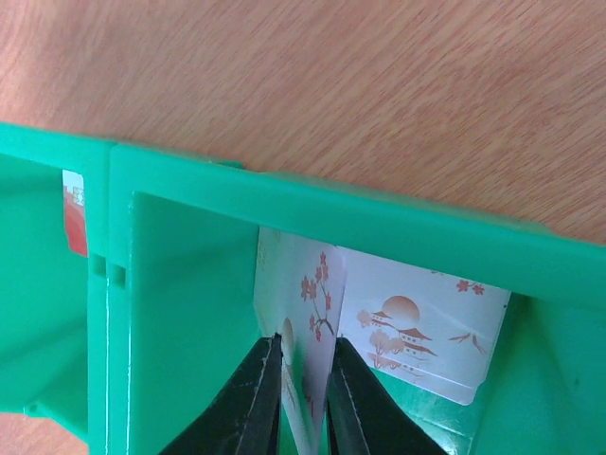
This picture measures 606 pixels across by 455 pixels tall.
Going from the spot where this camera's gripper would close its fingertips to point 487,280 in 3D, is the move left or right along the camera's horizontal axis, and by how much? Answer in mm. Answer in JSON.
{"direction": "right", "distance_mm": 30}

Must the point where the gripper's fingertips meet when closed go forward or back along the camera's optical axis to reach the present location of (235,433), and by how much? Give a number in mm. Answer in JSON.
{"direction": "back", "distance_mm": 41}

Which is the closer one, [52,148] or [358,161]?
[52,148]

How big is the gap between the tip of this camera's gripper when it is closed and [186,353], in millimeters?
51

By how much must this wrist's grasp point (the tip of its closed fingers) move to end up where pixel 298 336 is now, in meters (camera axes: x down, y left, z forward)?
(-0.004, 0.001, 0.003)

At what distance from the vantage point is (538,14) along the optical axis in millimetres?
114

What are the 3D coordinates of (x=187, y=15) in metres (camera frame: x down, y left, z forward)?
(-0.096, 0.052, 0.170)

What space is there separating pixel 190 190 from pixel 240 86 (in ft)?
0.314

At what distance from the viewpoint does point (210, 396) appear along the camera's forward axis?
0.485 feet

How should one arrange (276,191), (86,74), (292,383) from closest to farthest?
(276,191)
(292,383)
(86,74)

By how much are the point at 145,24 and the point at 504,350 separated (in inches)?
8.18

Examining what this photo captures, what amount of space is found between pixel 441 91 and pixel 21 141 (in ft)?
0.451

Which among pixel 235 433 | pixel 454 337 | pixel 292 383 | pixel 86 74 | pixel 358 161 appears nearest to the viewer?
pixel 235 433

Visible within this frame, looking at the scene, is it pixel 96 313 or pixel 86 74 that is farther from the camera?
pixel 86 74

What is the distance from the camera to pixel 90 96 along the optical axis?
20.8 centimetres

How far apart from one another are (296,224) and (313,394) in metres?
0.040

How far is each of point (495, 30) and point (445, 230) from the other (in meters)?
0.094

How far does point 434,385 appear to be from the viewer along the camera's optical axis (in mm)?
128

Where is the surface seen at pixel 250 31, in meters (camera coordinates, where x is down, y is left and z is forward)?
(-0.082, 0.021, 0.158)

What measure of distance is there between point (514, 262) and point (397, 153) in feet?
0.287

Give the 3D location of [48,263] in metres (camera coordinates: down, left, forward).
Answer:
(0.021, 0.135, 0.198)

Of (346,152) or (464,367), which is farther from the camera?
(346,152)

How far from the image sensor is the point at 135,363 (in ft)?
0.350

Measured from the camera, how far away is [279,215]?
76mm

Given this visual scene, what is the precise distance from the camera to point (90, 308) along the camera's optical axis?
109 millimetres

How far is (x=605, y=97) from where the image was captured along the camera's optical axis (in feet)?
0.363

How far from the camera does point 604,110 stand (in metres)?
0.111
